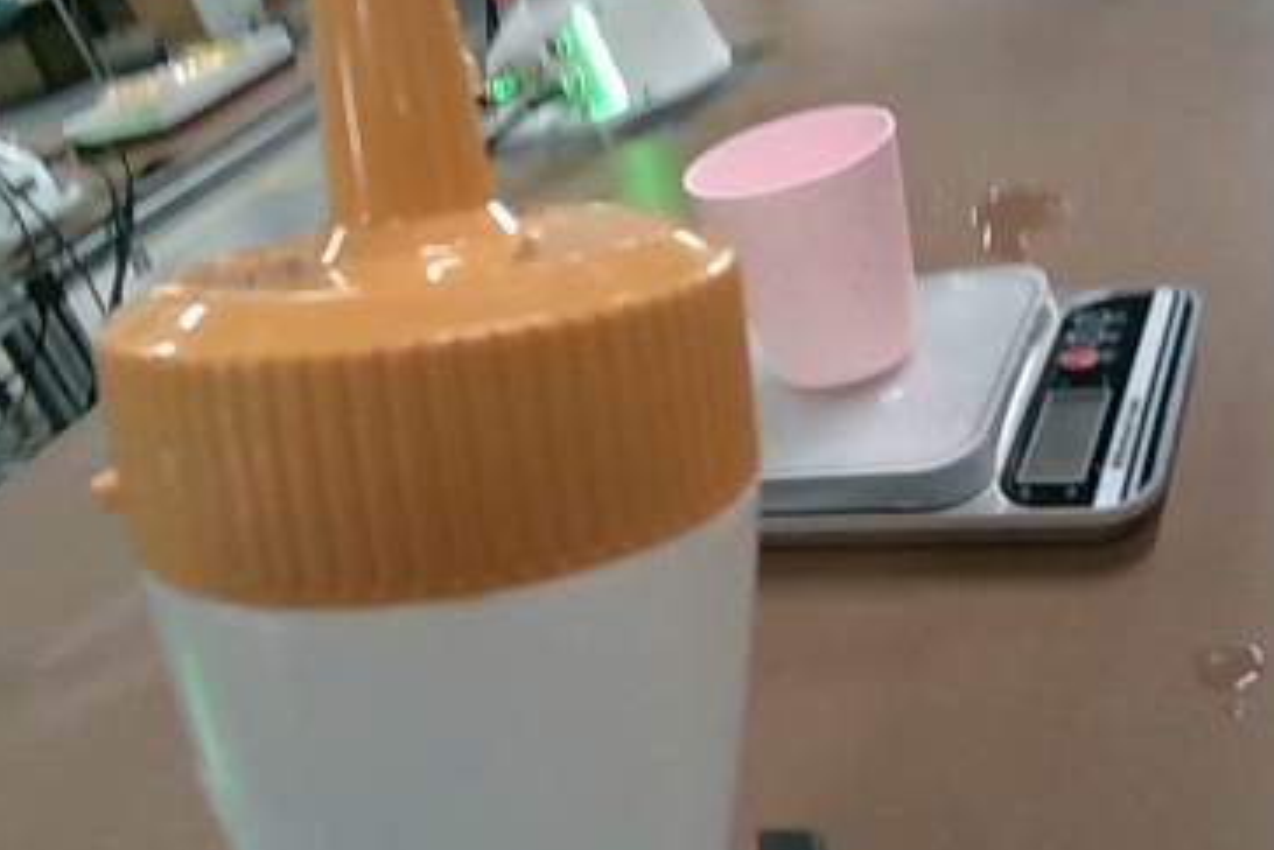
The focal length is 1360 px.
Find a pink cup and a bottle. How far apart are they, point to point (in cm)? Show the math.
Pink cup: at (810, 208), depth ~ 44.2 cm
Bottle: at (435, 452), depth ~ 9.0 cm
Offset across the image ~ 9.3 cm
Depth offset = 44.2 - 9.0 = 35.2 cm
Distance = sqrt(offset across the image**2 + depth offset**2) = sqrt(9.3**2 + 35.2**2) = 36.4 cm
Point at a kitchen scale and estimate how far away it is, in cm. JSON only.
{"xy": [1027, 421], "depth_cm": 45.6}
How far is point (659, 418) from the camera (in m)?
0.10
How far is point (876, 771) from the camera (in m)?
0.37
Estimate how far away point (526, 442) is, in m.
0.09
